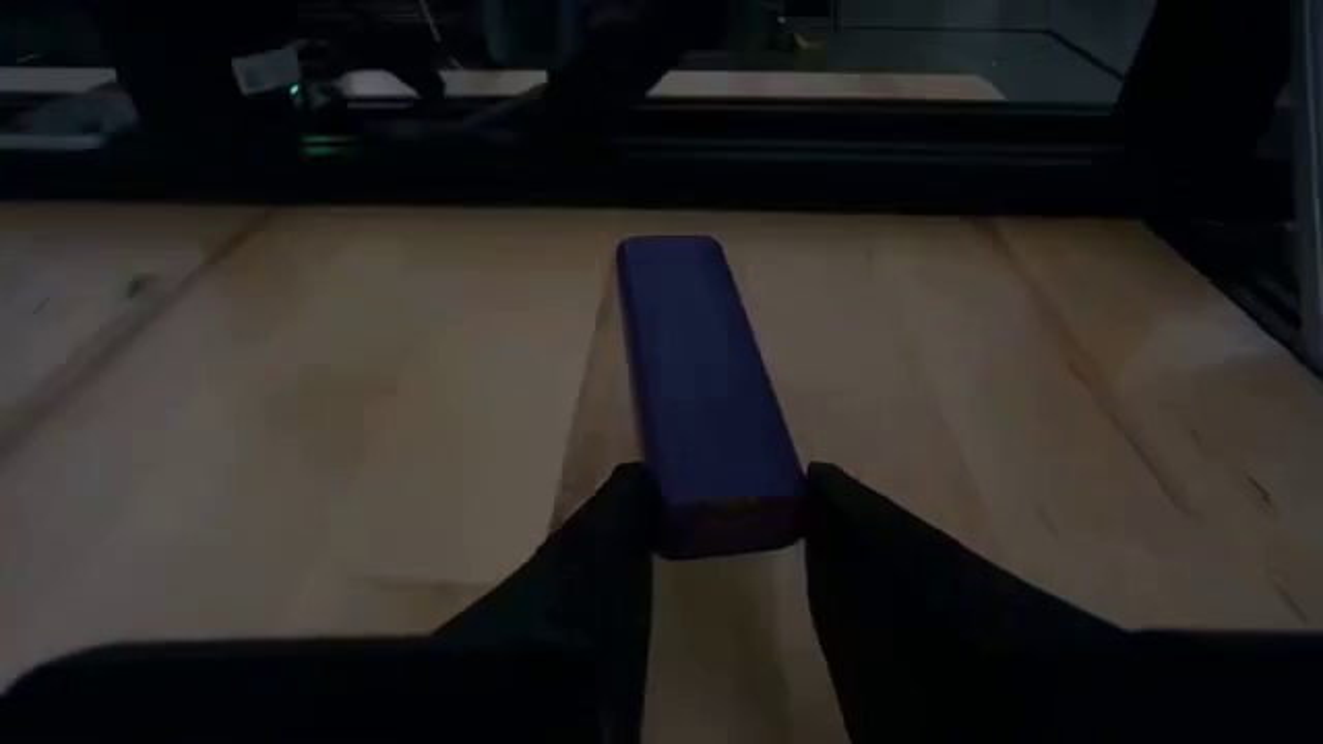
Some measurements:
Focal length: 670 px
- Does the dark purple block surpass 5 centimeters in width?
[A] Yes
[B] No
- [B] No
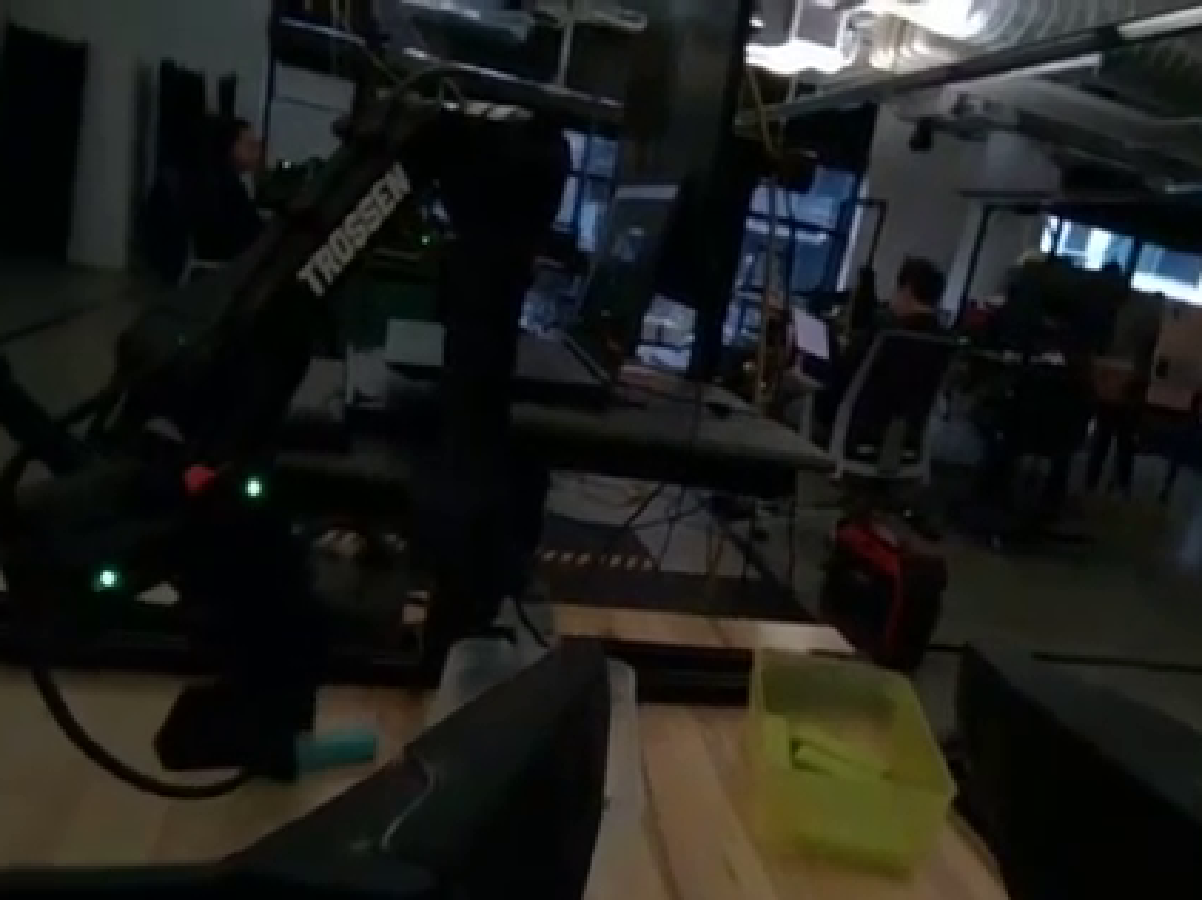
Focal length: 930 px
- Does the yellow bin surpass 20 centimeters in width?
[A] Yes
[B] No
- [B] No
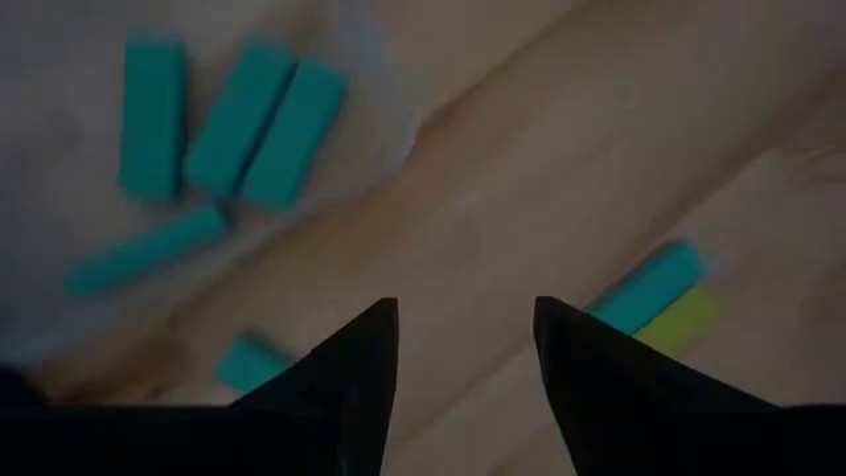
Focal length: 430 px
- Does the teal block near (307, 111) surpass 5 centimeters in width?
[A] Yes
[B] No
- [B] No
